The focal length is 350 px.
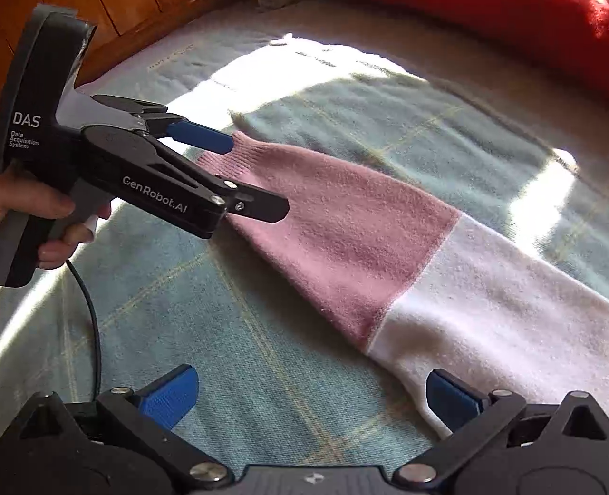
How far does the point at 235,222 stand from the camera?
10.47 inches

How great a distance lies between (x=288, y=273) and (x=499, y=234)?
0.473ft

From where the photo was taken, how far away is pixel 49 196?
161mm

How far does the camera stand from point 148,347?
22.2 centimetres

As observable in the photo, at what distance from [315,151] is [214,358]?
0.194 m

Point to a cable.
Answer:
[93,319]

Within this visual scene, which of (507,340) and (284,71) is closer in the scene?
(507,340)

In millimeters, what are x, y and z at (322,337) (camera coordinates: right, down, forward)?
(10, 52, 201)

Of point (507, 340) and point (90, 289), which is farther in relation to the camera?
point (90, 289)

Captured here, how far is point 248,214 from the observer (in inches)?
7.76

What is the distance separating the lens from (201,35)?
66.1 cm

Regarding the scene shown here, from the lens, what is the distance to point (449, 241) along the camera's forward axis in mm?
218

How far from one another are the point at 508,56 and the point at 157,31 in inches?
32.77

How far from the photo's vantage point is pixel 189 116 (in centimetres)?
40.3

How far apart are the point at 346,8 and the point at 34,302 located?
2.218 ft

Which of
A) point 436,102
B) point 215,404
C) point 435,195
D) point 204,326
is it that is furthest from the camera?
point 436,102

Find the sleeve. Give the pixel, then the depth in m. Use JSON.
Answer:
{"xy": [350, 227], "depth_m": 0.242}

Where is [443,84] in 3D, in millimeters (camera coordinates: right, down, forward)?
(150, -183, 342)

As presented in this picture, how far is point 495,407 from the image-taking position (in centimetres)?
7.4
